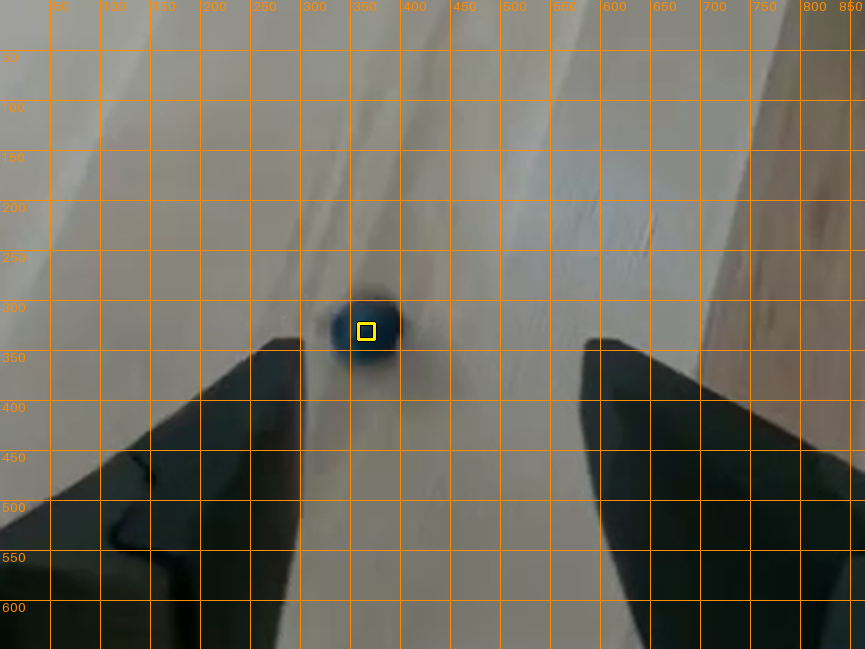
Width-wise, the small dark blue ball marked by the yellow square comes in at 1.5 cm.
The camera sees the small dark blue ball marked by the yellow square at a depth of 17.4 cm.
